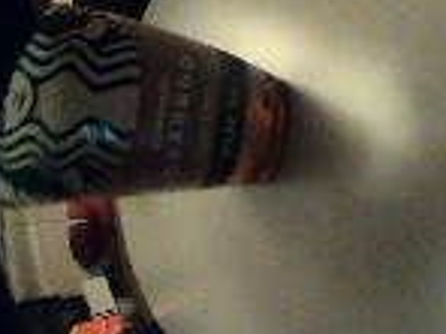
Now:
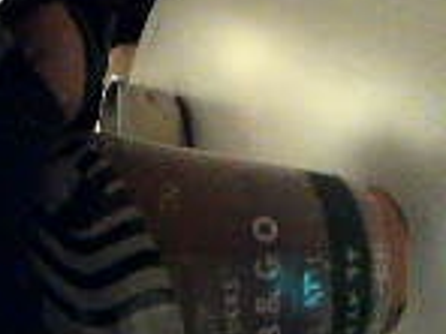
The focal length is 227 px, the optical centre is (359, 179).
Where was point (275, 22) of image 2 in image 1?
[199, 8]
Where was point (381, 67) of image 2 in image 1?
[248, 24]
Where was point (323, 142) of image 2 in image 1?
hidden
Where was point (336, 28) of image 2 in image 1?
[228, 1]
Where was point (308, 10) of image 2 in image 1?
out of view
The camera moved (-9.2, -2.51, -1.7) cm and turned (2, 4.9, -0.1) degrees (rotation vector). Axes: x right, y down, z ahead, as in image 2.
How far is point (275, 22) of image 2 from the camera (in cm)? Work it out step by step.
Match in image 1: (199, 8)
Lens distortion: too large to triangulate
Depth ≈ 15.7 cm
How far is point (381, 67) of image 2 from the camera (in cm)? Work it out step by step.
Match in image 1: (248, 24)
Lens distortion: too large to triangulate
Depth ≈ 12.9 cm
